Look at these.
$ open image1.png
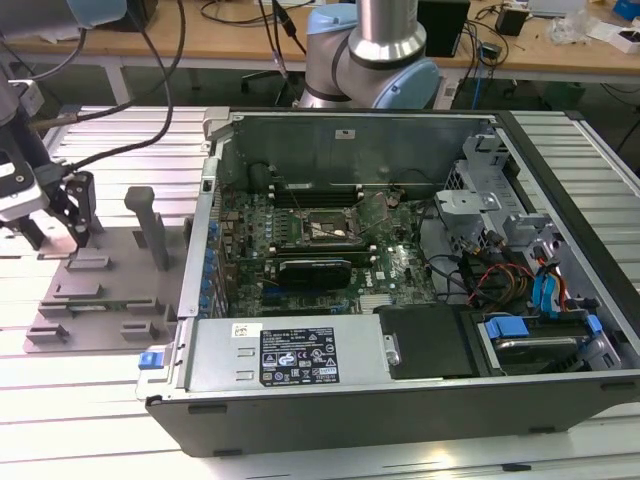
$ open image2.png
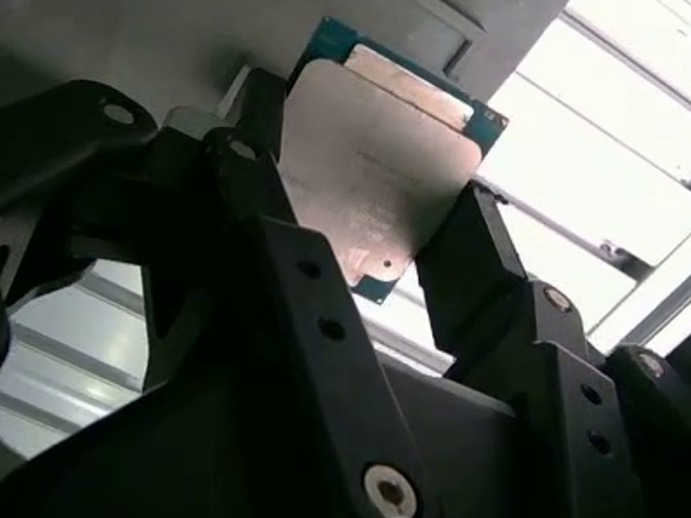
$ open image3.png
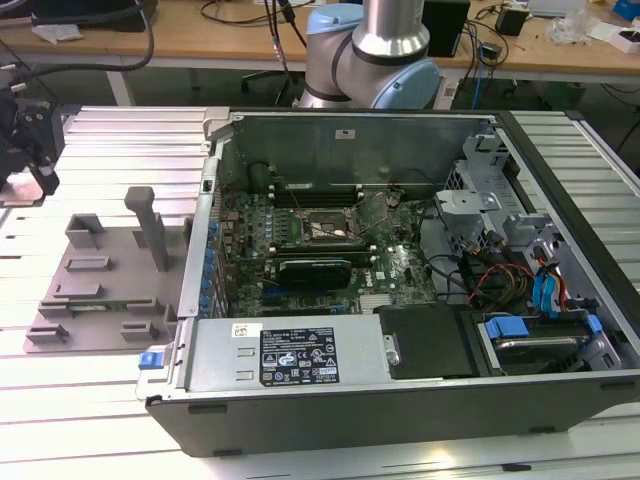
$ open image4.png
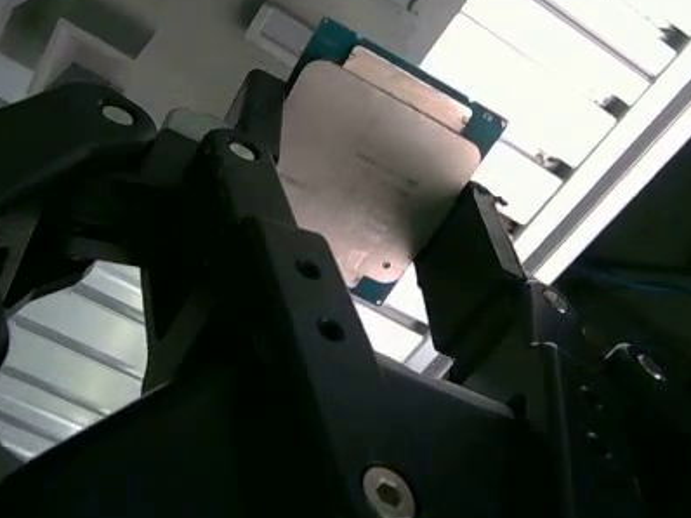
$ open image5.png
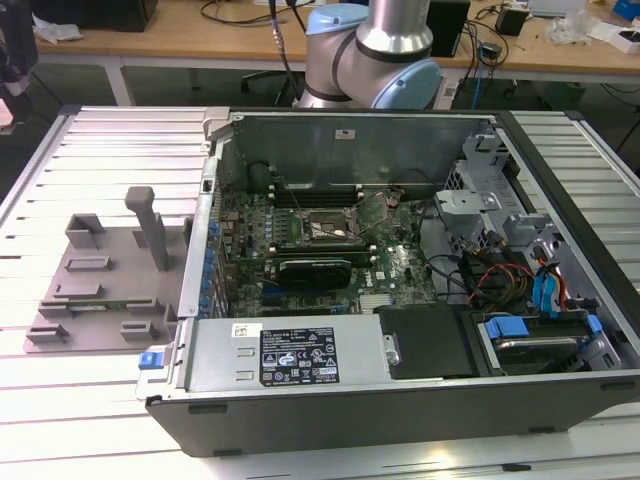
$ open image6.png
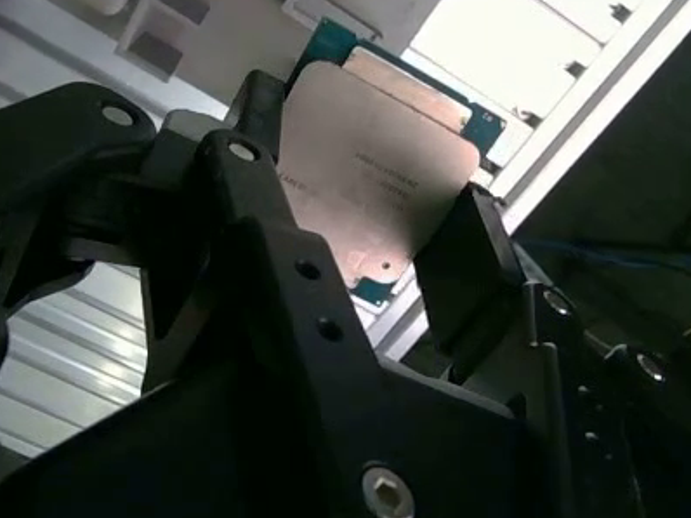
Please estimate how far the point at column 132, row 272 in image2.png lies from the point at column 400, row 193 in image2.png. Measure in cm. 15.5 centimetres
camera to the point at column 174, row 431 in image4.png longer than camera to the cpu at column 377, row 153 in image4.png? no
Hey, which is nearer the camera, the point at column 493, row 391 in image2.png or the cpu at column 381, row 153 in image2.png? the point at column 493, row 391 in image2.png
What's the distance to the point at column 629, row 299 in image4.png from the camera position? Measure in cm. 140.2 centimetres
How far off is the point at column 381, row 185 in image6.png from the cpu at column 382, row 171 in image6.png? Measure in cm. 0.3 centimetres
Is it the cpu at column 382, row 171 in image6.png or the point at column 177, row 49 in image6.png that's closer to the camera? the cpu at column 382, row 171 in image6.png
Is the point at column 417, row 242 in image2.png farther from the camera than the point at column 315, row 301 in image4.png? yes
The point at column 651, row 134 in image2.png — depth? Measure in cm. 24.2 centimetres
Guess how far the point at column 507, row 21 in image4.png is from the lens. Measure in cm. 30.6 centimetres
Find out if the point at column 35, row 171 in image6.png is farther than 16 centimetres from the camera no
